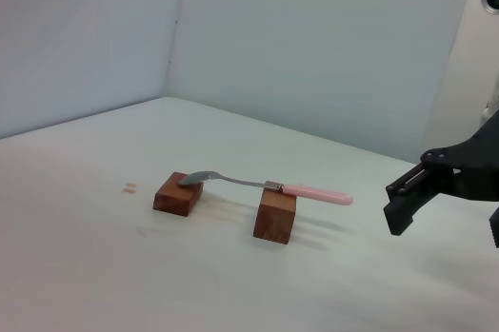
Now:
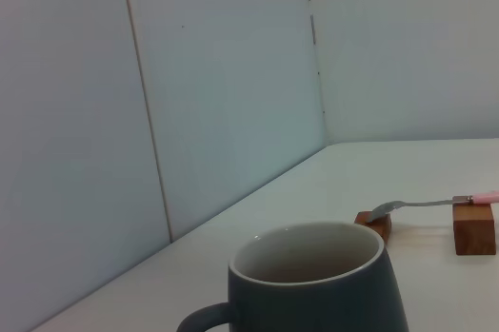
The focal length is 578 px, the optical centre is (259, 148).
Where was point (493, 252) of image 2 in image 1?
[286, 241]
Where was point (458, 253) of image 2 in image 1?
[255, 235]
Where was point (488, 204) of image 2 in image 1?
[294, 196]
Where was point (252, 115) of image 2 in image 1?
[93, 40]
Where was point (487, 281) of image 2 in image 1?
[273, 267]
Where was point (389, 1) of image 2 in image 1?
out of view
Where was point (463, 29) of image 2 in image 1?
[321, 27]
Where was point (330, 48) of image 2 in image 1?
[194, 1]
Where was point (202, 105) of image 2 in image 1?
[38, 10]
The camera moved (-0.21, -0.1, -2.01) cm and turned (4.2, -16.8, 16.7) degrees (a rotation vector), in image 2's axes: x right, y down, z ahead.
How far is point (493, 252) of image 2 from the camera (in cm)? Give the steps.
In image 1: (286, 241)
Lens distortion: small
Corrected for the turn = (286, 241) rotated by (-4.2, 16.8, -16.7) degrees = (498, 254)
Parallax in x = 498 - 493 = 5 px, too small to triangulate
Depth ≈ 44.9 cm
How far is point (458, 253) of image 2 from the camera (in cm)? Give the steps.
In image 1: (255, 235)
Lens distortion: small
Corrected for the turn = (255, 235) rotated by (-4.2, 16.8, -16.7) degrees = (462, 256)
Parallax in x = 462 - 458 = 4 px, too small to triangulate
Depth ≈ 45.9 cm
